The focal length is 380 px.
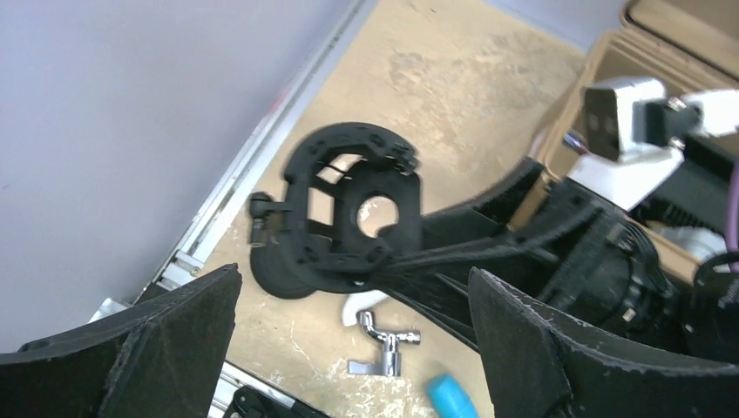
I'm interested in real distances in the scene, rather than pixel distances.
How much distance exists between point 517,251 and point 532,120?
1.606 ft

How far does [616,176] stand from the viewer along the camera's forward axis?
20.0 centimetres

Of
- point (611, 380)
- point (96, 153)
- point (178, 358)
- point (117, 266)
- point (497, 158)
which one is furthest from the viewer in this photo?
point (497, 158)

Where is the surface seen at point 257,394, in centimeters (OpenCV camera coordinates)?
(-14.4, 22.4, 45.5)

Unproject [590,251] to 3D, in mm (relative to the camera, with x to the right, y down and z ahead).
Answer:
(98, 18, 170)

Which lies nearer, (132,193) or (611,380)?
(611,380)

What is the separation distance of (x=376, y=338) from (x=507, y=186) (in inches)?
12.48

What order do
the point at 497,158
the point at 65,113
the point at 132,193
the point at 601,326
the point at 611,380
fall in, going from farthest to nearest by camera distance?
the point at 497,158 → the point at 132,193 → the point at 65,113 → the point at 601,326 → the point at 611,380

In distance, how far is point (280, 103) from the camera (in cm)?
58.9

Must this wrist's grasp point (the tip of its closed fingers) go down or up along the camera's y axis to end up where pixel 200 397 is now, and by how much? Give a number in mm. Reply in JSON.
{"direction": "down", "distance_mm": 31}

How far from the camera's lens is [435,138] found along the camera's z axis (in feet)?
1.892

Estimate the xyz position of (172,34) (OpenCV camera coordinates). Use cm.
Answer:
(-19.4, -17.0, 35.4)

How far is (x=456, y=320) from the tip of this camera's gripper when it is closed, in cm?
8.5

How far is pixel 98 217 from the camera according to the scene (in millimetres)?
379

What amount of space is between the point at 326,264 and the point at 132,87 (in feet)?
0.909

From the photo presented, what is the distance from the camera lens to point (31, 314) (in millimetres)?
364

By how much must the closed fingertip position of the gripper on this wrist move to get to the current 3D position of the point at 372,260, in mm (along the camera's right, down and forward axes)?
(6, 3, 60)

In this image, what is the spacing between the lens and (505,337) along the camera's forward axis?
10.7 cm

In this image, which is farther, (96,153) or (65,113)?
(96,153)

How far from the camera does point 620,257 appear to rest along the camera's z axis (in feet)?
0.657

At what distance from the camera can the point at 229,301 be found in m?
0.133

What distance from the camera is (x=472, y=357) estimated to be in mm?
496

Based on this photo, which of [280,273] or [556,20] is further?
[556,20]

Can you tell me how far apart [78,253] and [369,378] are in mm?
356

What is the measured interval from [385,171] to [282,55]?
0.411 metres

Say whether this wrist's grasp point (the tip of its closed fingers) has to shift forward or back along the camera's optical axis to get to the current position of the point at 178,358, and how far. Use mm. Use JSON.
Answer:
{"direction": "back", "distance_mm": 51}

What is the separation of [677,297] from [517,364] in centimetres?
16.7
